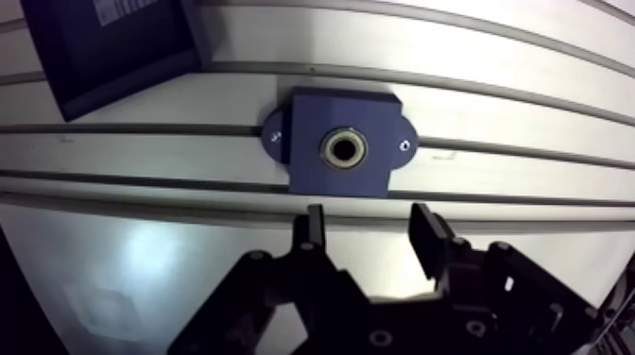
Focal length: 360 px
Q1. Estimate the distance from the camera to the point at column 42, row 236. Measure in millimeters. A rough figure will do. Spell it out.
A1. three hundred fourteen millimetres

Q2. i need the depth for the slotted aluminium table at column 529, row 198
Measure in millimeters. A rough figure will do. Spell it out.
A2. three hundred nine millimetres

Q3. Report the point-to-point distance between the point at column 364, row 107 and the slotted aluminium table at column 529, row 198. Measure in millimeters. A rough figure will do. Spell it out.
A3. two hundred eight millimetres

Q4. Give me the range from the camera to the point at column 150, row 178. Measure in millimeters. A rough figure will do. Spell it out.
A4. three hundred millimetres

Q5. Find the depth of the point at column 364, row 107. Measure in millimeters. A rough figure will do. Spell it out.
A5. two hundred thirty-eight millimetres

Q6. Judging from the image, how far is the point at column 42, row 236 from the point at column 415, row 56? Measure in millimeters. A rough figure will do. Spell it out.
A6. three hundred ninety-nine millimetres

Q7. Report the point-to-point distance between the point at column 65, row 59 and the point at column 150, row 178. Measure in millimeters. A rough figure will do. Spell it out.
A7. one hundred twenty-nine millimetres

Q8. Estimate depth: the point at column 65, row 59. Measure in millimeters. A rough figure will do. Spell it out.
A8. two hundred twenty-nine millimetres

